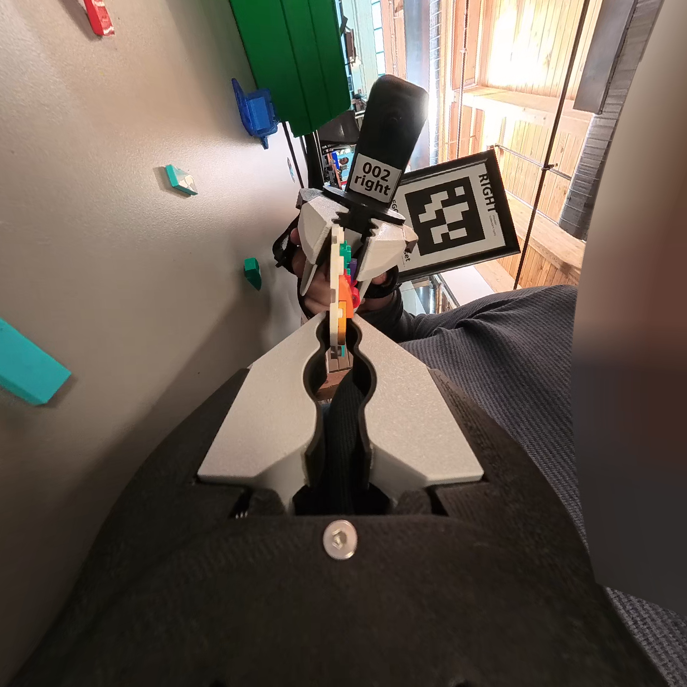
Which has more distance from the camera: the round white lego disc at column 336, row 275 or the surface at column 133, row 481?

round white lego disc at column 336, row 275

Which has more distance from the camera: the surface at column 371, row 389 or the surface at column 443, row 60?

surface at column 443, row 60

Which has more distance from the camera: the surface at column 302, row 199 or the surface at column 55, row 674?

surface at column 302, row 199

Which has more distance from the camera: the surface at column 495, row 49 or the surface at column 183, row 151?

surface at column 495, row 49

